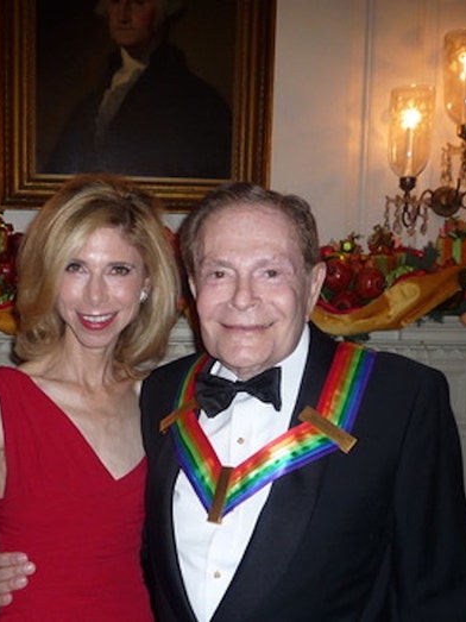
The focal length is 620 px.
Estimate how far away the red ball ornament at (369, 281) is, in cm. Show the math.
Endpoints: (353, 283), (386, 283)
True span ≈ 15.9 cm
Span in the image = 386 - 353 = 33 px
Distance = focal length · true span / span in the image = 620 · 15.9 / 33 = 298.7 cm
